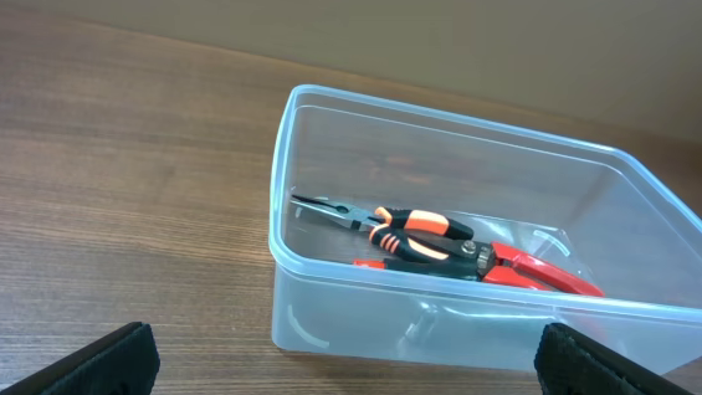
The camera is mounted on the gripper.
Given the pliers at (418, 230) and pixel (679, 66), return the one farther from the camera.
Pixel (679, 66).
Need depth of pixel (399, 142) from the camera. Answer in inches.
Roughly 13.8 inches.
The pliers at (418, 230) to pixel (529, 177), how far, in inches?
Roughly 4.7 inches.
Determine the distance from pixel (679, 66) to pixel (450, 304). Answer in inches.
Roughly 27.5 inches.
farther from camera: pixel (173, 129) or pixel (313, 267)?
Pixel (173, 129).
Can you tell how far pixel (529, 177) is from the camera, in inches?
Roughly 14.9 inches.
